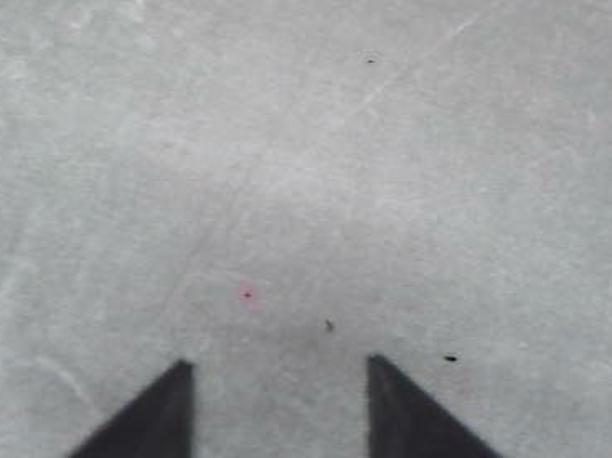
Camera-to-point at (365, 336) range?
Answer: 32.0 centimeters
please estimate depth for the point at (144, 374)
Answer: 30.1 centimeters
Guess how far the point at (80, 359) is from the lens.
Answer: 30.0 centimeters
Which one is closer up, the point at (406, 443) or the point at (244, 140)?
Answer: the point at (406, 443)
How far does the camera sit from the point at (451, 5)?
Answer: 40.4 centimeters
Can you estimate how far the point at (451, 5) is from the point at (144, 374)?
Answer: 25.2 centimeters
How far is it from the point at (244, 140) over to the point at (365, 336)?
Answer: 10.8 centimeters
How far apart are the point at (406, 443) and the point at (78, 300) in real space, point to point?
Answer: 24.0 centimeters
